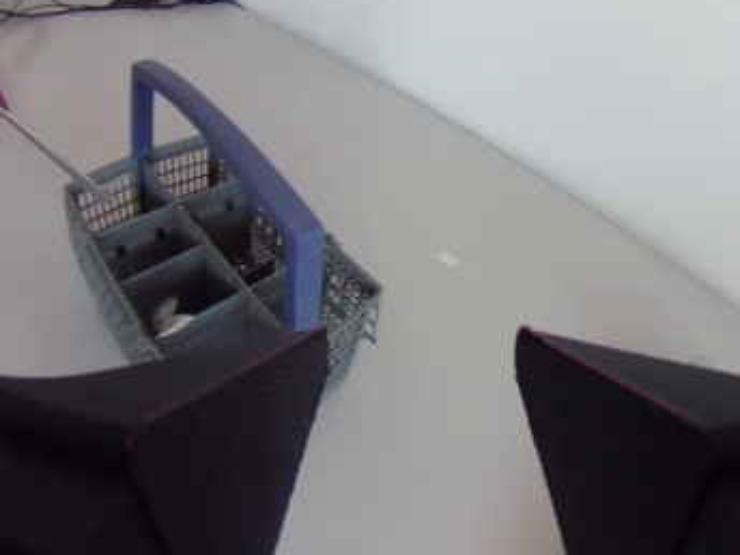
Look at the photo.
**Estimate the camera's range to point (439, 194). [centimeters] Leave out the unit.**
61.1

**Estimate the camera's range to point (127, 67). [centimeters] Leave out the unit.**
67.3

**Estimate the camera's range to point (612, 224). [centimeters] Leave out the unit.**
65.0

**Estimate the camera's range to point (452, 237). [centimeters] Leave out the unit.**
55.9

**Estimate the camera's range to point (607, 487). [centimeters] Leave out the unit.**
7.1

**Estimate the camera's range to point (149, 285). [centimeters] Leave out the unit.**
31.0

